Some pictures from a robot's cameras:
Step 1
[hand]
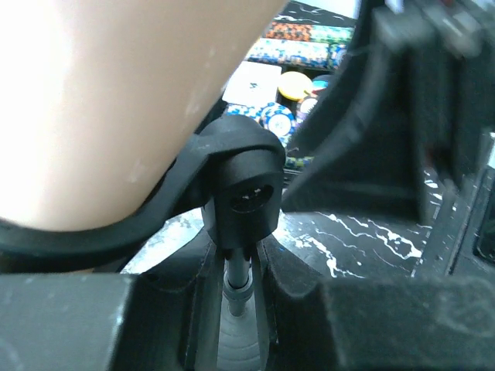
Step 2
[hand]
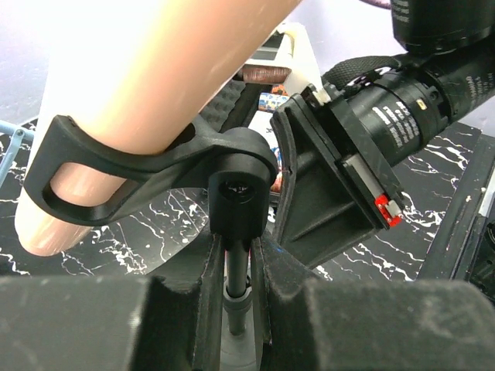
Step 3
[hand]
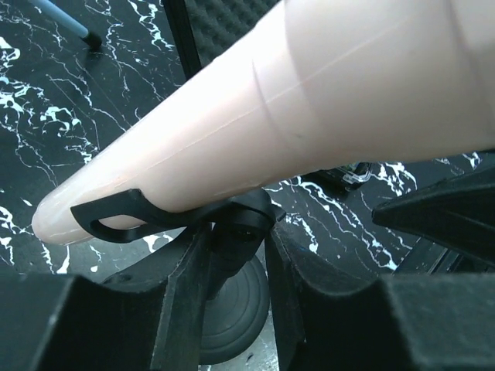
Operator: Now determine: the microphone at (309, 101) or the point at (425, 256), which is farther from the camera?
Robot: The point at (425, 256).
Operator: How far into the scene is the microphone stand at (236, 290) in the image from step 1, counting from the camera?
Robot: Around 5 in.
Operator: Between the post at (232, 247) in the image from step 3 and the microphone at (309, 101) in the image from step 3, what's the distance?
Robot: Around 3 in.
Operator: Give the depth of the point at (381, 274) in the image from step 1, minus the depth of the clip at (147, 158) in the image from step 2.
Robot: 10 in.
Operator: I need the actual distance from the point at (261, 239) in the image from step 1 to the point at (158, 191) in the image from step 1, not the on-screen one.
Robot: Around 2 in.
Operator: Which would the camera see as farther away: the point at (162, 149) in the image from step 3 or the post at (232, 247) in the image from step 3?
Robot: The post at (232, 247) in the image from step 3.
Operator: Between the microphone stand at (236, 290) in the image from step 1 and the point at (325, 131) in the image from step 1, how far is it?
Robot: Around 5 in.
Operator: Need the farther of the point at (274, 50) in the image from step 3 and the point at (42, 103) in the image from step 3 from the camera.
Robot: The point at (42, 103) in the image from step 3.
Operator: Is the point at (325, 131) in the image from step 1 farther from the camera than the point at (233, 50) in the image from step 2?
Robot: Yes.
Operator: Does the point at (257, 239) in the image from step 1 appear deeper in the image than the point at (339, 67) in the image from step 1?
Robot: No.
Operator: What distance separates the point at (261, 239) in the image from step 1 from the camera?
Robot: Around 4 in.
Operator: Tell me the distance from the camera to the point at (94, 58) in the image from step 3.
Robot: Around 16 in.
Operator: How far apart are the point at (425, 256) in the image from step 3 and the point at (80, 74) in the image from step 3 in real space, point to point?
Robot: Around 19 in.
